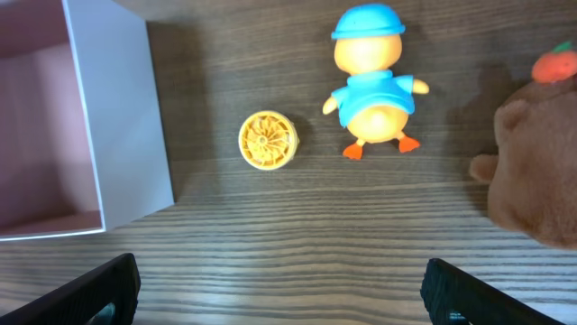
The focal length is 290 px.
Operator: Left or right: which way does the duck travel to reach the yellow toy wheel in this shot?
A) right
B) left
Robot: B
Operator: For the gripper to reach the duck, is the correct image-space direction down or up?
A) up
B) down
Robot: A
